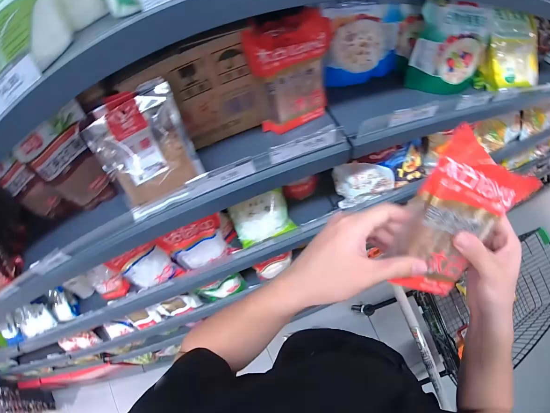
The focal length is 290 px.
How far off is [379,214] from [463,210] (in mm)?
88

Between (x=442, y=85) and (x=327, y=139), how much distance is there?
0.290 metres

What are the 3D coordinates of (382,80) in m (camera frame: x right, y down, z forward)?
(0.205, -0.258, 0.505)

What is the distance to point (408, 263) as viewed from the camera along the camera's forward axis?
265 mm

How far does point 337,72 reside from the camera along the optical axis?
18.39 inches

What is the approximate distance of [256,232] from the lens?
0.634 meters

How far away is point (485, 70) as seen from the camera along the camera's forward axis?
17.20 inches

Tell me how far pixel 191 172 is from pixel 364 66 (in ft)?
1.139

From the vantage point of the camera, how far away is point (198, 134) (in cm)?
43.9

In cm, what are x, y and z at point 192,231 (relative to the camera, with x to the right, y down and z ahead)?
(-16.2, 4.7, 54.0)

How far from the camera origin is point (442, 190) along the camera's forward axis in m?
0.233

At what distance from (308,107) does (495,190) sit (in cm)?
30.2

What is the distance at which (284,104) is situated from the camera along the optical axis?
40.8cm

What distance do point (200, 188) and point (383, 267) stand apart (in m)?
0.271

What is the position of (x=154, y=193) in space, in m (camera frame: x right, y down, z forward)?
(-0.183, -0.021, 0.406)

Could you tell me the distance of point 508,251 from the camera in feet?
0.778

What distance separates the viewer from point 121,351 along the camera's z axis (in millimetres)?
1116
